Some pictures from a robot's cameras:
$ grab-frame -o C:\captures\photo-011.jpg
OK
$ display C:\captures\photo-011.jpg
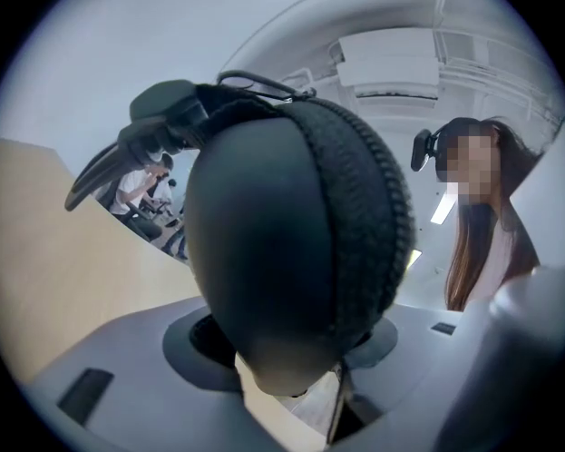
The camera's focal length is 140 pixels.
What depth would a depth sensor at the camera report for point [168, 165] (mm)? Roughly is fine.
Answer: Its depth is about 1084 millimeters.
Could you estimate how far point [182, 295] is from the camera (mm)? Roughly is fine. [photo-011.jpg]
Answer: Approximately 461 millimeters.
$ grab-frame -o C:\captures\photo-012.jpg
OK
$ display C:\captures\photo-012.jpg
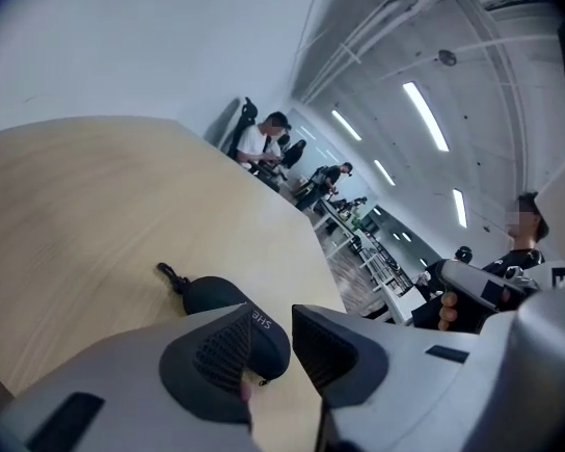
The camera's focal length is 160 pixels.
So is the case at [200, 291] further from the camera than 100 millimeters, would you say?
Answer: Yep
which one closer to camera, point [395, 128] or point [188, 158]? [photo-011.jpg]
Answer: Going with point [395, 128].
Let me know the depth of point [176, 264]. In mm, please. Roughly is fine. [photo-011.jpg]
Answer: 645 millimeters from the camera.
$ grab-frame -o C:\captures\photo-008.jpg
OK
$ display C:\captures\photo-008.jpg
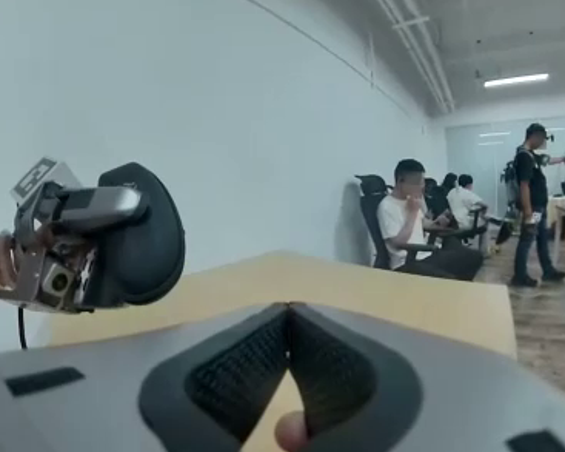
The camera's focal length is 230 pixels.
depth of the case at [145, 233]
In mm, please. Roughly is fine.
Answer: Depth: 171 millimeters.
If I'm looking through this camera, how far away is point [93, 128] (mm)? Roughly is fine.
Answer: Looks like 607 millimeters.
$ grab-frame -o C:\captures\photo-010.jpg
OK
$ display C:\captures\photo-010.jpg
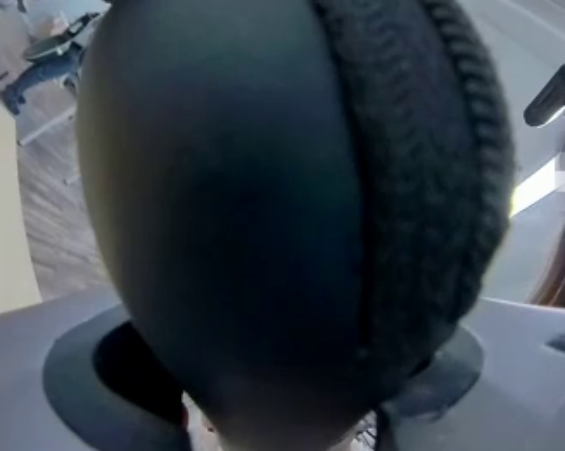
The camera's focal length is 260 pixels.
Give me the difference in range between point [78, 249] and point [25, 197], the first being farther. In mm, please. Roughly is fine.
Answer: 457 millimeters more distance.
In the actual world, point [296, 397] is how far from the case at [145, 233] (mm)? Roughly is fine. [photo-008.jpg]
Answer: roughly 351 millimeters
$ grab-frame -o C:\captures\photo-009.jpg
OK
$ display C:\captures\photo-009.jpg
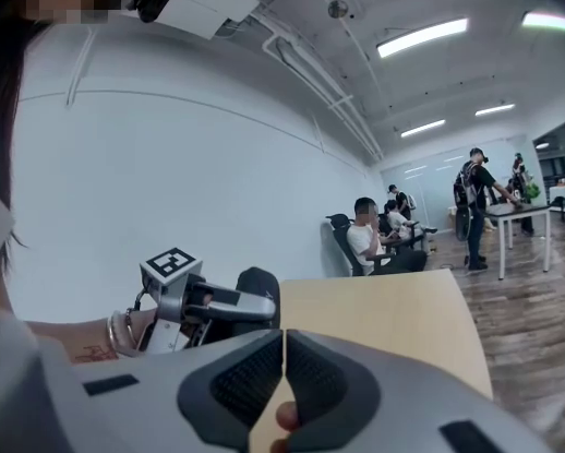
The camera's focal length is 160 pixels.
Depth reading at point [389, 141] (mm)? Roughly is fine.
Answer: Roughly 4284 millimeters from the viewpoint.
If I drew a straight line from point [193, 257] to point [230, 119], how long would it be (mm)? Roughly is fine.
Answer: Around 1353 millimeters, point to point.
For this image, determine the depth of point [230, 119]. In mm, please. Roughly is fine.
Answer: Somewhere near 1184 millimeters.
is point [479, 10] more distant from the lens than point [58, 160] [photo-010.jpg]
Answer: Nope
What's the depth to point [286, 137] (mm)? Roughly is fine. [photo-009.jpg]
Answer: Roughly 1682 millimeters from the viewpoint.
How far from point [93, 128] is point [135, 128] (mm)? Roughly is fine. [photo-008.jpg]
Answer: My estimate is 145 millimeters.
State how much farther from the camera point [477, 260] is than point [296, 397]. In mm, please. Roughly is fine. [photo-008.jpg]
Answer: Estimated 969 millimeters.
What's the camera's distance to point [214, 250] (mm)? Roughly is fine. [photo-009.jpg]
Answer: Maybe 866 millimeters.
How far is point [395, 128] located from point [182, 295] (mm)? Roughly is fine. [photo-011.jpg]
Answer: roughly 2757 millimeters
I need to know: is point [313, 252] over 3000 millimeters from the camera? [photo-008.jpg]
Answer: Nope
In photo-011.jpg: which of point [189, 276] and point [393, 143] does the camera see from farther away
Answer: Point [393, 143] is the more distant one.
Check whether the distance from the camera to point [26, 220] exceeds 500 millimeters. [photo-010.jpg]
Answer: Yep
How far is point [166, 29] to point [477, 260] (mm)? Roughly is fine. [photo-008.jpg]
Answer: Close to 2199 millimeters.
